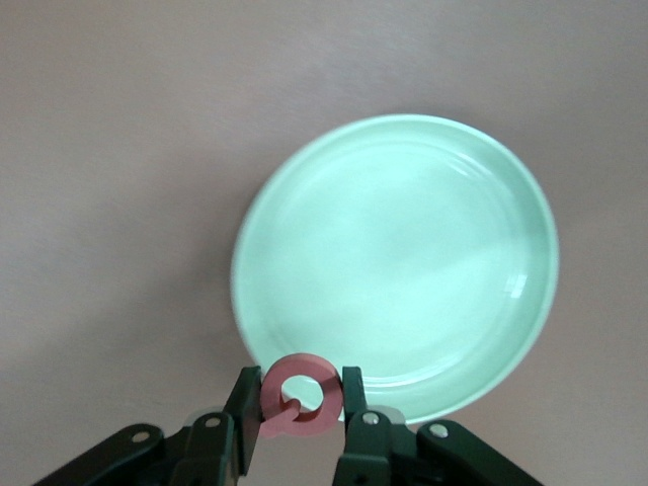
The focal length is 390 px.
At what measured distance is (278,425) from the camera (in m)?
0.157

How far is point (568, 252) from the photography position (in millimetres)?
271

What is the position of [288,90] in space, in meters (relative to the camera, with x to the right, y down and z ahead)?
(-0.022, -0.090, 0.228)

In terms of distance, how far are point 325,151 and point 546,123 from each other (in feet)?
0.473

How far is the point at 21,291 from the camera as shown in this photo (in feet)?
0.794

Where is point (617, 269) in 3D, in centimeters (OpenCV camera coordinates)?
(20.8, 1.8, 27.8)

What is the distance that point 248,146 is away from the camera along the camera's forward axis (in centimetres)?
23.3

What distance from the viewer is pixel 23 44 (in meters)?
0.210

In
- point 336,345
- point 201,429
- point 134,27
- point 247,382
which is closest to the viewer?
point 201,429

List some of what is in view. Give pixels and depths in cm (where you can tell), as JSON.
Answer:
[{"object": "pink round letter", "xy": [298, 396]}, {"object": "green plate", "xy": [405, 243], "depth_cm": 25.5}]

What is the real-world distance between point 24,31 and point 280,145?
147 mm

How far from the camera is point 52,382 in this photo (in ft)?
0.850

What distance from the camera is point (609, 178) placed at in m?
0.260

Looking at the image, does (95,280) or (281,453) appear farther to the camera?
(281,453)

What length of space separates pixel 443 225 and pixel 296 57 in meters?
0.137

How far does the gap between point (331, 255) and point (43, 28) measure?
20.3 cm

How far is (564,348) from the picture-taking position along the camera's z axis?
0.290m

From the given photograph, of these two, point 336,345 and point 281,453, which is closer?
point 336,345
